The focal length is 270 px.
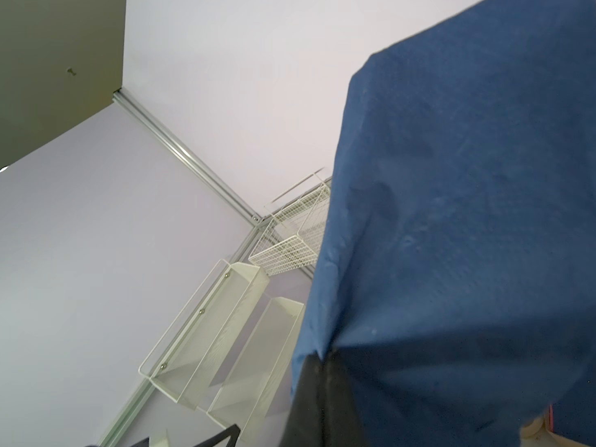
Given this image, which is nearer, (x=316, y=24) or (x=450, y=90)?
(x=450, y=90)

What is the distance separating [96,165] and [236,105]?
425 millimetres

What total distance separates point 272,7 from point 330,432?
1.742 feet

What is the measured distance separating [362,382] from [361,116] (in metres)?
0.085

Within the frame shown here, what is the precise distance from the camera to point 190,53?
0.599 m

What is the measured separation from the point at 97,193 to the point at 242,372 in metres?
0.591

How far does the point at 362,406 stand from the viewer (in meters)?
0.089

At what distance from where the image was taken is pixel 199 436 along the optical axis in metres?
0.749

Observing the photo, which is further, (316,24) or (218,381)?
(218,381)

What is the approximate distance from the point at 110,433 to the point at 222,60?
78.8 centimetres

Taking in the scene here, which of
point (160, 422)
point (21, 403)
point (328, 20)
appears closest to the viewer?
point (328, 20)

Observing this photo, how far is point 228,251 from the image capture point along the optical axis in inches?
35.47

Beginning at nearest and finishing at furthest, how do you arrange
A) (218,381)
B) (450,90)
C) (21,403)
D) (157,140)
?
1. (450,90)
2. (21,403)
3. (218,381)
4. (157,140)

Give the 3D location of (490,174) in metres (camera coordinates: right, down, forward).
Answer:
(0.058, -0.014, 0.077)

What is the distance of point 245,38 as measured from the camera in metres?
0.502

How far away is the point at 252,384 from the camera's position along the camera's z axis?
0.818 m

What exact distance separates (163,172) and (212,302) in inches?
15.21

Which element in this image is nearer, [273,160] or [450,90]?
[450,90]

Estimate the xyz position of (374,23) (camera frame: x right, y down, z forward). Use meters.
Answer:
(0.112, -0.271, 0.377)

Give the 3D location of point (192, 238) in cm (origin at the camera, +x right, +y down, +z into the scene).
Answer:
(-31.0, 4.0, 85.3)

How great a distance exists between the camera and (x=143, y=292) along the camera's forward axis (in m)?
0.759

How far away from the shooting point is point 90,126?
0.778 m

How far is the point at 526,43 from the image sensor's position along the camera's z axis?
2.80 inches
